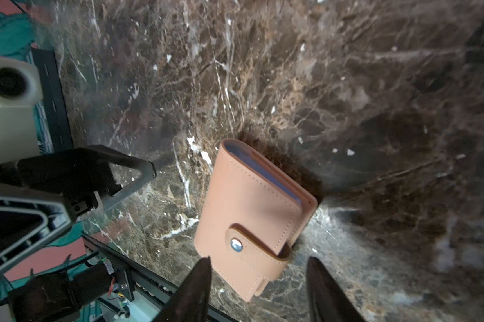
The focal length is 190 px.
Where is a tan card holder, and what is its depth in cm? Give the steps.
Location: (258, 209)
Edge pixels: (208, 192), (290, 256)
Size in pixels = √((290 − 208)² + (256 − 192)²) = 104 px
Actual size ≈ 7.3 cm
Depth = focal length × actual size ÷ size in pixels = 190 × 7.3 ÷ 104 = 13.3 cm
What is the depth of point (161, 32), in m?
0.186
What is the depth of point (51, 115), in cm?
44.6
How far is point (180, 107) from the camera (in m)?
0.188
